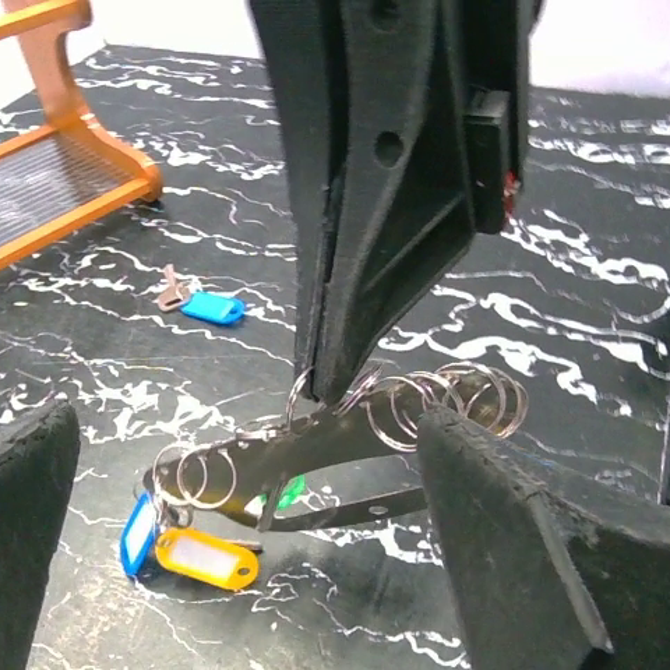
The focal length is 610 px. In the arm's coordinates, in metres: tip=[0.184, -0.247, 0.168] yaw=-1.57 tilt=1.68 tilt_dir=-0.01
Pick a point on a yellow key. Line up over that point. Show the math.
Yellow key: pixel (194, 554)
Where the gripper would land: (285, 644)
Offset right in the picture ≈ -0.038 m
Offset up in the picture ≈ 0.032 m
Picture right, in the arm's axes = (cos(yaw), sin(yaw)) = (cos(-1.57), sin(-1.57)) = (0.001, -1.000)
Picture up, in the arm's axes = (-sin(yaw), cos(yaw)) = (1.000, 0.001)
Move = offset right × picture right + offset up × picture up = -0.038 × (0.001, -1.000) + 0.032 × (1.000, 0.001) = (0.032, 0.038) m
Goal = tip + move = (0.184, -0.247) + (0.032, 0.038) = (0.216, -0.209) m
Length of the move = √(0.032² + 0.038²) = 0.050 m
Lined up before moving (within 0.02 m)? 0.050 ≥ 0.02, so no
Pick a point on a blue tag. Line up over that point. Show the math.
Blue tag: pixel (211, 307)
Where the gripper would land: (285, 644)
Offset right in the picture ≈ -0.042 m
Offset up in the picture ≈ 0.215 m
Picture right, in the arm's axes = (cos(yaw), sin(yaw)) = (cos(-1.57), sin(-1.57)) = (0.001, -1.000)
Picture up, in the arm's axes = (-sin(yaw), cos(yaw)) = (1.000, 0.001)
Move = offset right × picture right + offset up × picture up = -0.042 × (0.001, -1.000) + 0.215 × (1.000, 0.001) = (0.215, 0.042) m
Goal = tip + move = (0.184, -0.247) + (0.215, 0.042) = (0.399, -0.205) m
Length of the move = √(0.215² + 0.042²) = 0.219 m
Lined up before moving (within 0.02 m)? 0.219 ≥ 0.02, so no
